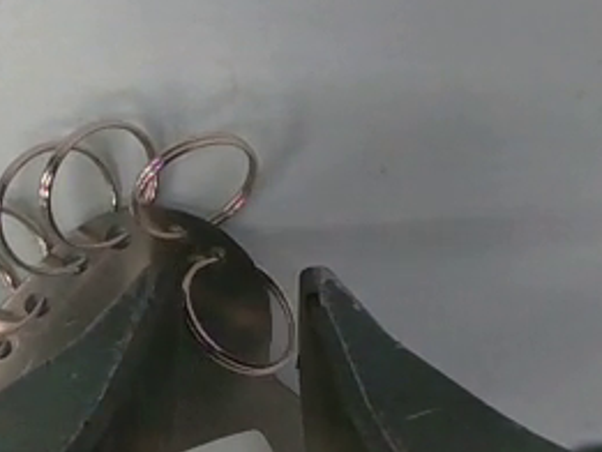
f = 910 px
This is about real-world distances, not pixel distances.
The point at (185, 146) lies at a distance from the point at (473, 5) of about 6 cm.
The depth gap between the point at (402, 425) and the farther point at (319, 347) is 3 cm.
The point at (287, 437) sits 16 cm from the camera.
From where the picture was taken, the point at (185, 146) is about 16 cm away.
From the viewpoint of this photo, the point at (473, 5) is 16 cm away.
The scene depth at the point at (450, 42) is 16 cm.
Seen from the camera, the point at (252, 259) lies at a depth of 17 cm.
